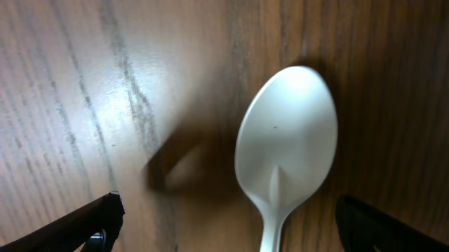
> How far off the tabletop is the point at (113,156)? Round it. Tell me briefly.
Its height is 0 inches.
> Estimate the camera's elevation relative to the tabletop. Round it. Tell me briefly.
It's 4 inches up.
